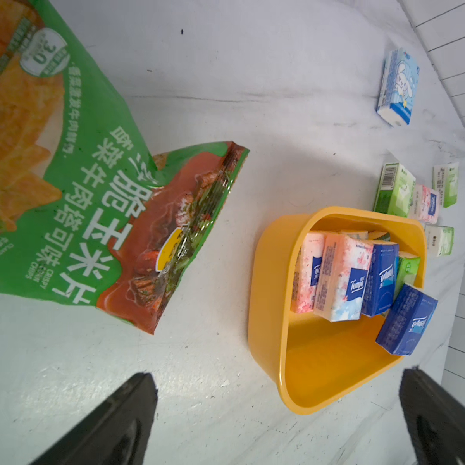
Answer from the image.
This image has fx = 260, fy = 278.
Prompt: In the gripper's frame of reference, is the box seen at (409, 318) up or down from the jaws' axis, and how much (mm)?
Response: The gripper's vertical error to the box seen at (409, 318), expressed in its own frame, is 119 millimeters down.

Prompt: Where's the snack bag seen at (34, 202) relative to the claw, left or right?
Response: Hmm, left.

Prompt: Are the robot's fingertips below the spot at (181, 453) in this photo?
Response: No.

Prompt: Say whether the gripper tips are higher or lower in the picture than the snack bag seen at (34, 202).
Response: The gripper tips are lower in the picture.

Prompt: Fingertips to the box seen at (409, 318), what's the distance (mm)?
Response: It's 246 millimeters.

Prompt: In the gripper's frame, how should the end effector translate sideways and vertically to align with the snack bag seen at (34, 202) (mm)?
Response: Go 101 millimeters to the left and 49 millimeters up.

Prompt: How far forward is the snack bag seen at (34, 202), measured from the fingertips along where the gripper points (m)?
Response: Looks like 0.043 meters.

